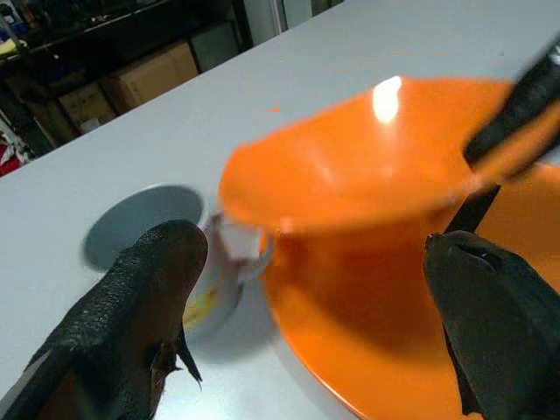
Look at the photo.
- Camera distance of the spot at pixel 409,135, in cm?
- Maybe 27.1 centimetres.
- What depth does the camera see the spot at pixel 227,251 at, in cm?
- It's about 22.8 centimetres away.
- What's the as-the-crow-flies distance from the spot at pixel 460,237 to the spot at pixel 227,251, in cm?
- It comes to 16.0 centimetres.
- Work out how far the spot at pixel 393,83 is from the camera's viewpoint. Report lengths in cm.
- Looks like 28.6 centimetres.
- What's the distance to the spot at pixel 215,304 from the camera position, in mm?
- 235 millimetres.
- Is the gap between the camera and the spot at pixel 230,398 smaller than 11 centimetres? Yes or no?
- No.
